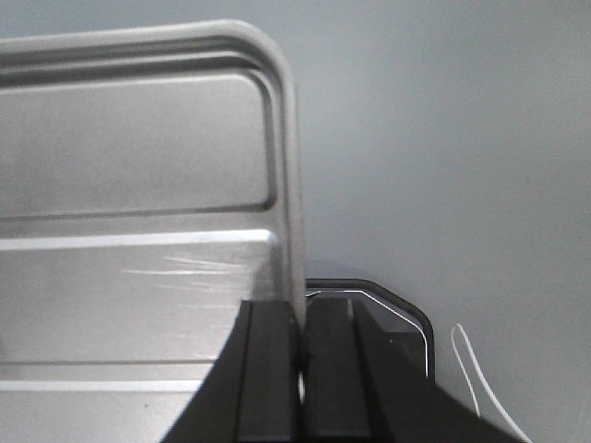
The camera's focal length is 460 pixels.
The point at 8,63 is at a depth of thirteen centimetres.
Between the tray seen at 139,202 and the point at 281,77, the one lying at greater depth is the tray seen at 139,202.
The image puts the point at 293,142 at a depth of thirteen centimetres.
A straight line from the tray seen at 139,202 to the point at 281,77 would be six centimetres long.
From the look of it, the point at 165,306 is fourteen centimetres from the camera.
